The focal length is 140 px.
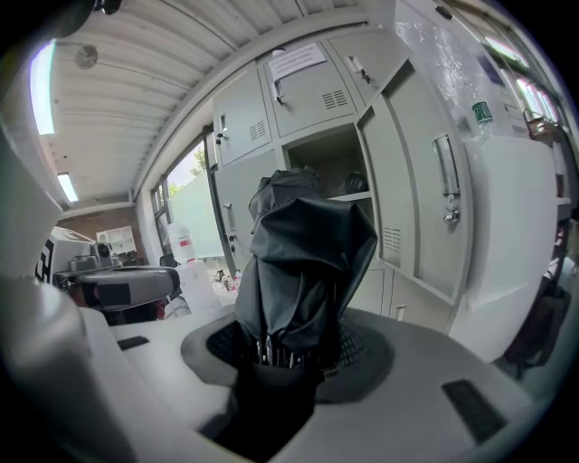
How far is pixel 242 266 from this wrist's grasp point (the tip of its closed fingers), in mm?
462

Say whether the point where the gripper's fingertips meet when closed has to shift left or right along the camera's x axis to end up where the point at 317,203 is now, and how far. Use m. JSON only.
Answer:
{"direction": "right", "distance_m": 0.022}

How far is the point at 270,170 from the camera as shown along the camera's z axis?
44.0 centimetres

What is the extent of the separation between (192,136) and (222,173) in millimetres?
1778

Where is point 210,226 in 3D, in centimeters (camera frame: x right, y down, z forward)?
(-103.8, -7.4, 163.0)

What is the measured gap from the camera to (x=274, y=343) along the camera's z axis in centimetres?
6.1

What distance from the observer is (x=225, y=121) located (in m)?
0.476

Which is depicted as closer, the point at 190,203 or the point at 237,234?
the point at 237,234

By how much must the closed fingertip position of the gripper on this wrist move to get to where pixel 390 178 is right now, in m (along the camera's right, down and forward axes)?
(0.240, -0.178, 0.158)

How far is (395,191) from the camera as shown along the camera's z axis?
257mm

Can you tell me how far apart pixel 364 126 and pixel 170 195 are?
3.016 m

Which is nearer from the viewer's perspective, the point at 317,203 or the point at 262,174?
the point at 317,203

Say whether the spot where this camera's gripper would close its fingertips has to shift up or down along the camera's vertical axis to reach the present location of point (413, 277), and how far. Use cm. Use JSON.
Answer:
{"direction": "down", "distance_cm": 4.1}

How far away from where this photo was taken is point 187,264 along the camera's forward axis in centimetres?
123.6

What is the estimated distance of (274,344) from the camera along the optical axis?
2.41 inches

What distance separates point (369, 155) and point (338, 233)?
385 mm

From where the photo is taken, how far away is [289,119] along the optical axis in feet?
1.256

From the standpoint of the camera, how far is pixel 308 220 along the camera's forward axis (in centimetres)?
7.1

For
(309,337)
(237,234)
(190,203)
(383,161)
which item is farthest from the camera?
(190,203)

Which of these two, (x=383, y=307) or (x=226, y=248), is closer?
(x=383, y=307)

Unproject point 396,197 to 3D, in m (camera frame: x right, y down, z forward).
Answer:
(0.240, -0.078, 0.258)

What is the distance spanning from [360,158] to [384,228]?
331mm

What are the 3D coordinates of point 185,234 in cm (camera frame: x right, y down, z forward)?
(-110.1, 2.6, 122.6)

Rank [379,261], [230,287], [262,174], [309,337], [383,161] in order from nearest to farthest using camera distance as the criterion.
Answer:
[309,337] → [383,161] → [379,261] → [262,174] → [230,287]

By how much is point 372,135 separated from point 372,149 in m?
0.038

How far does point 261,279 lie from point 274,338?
32mm

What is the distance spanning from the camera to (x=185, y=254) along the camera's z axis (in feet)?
4.018
